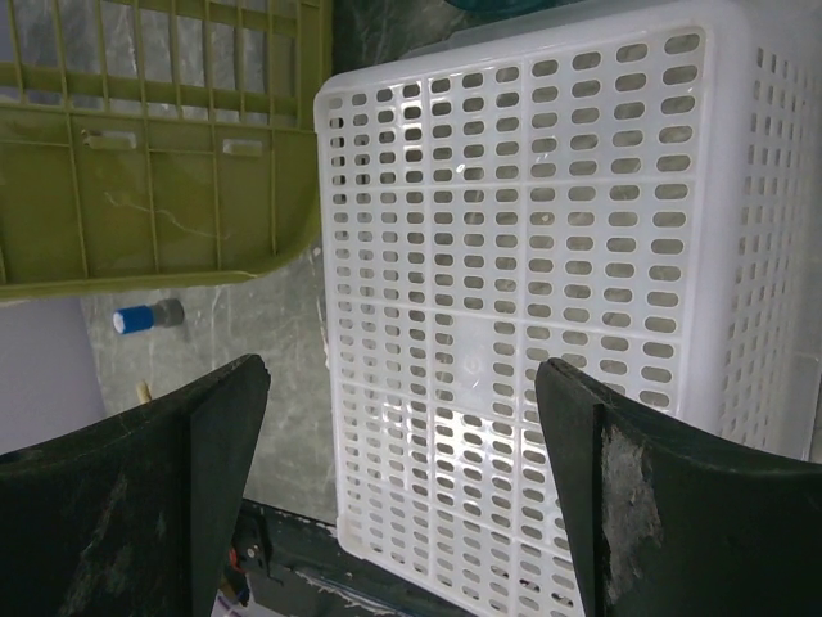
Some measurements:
| gripper advance to level with the white basket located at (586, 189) | 0.073 meters. |
| the white basket lateral offset from the jaws | Right by 0.065 meters. |
